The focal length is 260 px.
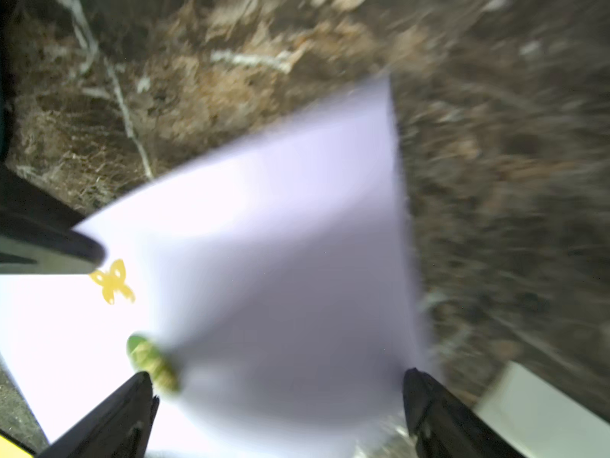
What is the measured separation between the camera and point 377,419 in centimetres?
11.4

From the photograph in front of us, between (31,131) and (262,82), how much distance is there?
148 mm

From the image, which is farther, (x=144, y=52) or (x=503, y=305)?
(x=144, y=52)

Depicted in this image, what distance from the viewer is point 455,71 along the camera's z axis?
0.373ft

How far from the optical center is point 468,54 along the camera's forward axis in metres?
0.113

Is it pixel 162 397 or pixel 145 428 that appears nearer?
pixel 145 428

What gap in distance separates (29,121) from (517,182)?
0.258m

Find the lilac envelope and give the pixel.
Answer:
(272, 245)

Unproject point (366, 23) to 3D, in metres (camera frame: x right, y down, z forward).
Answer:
(0.026, -0.084, 0.118)

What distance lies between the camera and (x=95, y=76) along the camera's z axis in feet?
0.444

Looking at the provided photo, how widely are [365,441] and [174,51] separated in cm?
19.8

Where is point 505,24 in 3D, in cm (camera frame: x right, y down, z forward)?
(7.8, -7.5, 11.2)

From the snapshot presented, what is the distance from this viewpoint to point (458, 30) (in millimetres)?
114

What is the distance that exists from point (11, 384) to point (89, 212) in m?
0.119

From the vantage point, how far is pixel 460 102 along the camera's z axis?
11.3 cm

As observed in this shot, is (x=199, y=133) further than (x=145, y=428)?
Yes

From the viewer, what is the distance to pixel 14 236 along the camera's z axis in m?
0.057

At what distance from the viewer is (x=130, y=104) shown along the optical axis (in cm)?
13.2
